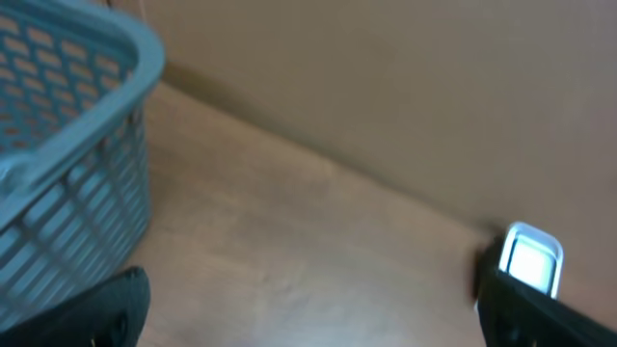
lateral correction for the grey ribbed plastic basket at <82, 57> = left
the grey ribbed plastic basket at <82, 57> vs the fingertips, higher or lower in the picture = higher
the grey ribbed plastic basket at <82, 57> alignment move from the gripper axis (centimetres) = left 22.0, then up 4.2
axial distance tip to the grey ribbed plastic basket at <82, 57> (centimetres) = 24.6
